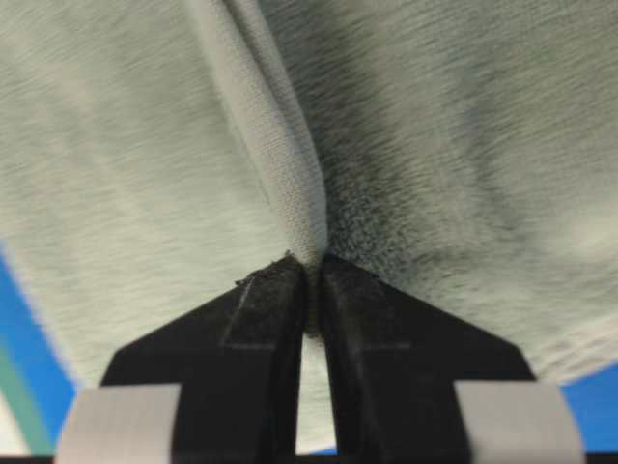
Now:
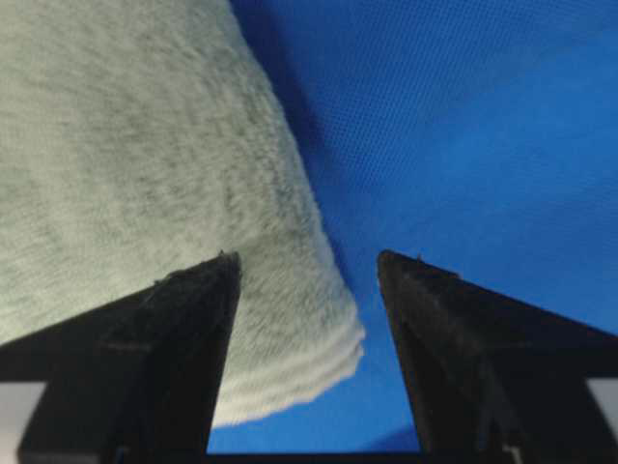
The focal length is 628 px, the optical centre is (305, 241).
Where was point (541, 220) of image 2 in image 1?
out of view
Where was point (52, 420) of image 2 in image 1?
on the gripper
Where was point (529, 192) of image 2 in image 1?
out of view
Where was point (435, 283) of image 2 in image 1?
on the gripper
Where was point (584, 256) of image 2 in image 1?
out of view
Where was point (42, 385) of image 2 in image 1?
on the gripper
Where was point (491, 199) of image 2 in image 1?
out of view
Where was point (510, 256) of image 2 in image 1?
out of view
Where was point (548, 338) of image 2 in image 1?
on the gripper
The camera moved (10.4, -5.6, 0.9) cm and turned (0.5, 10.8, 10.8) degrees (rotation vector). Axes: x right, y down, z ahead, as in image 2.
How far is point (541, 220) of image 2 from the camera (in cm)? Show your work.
Match in image 1: out of view, so can't triangulate
Estimated depth ≈ 21.2 cm
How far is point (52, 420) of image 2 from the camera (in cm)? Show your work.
Match in image 1: it moves with the camera, so can't triangulate
Estimated depth ≈ 7.6 cm
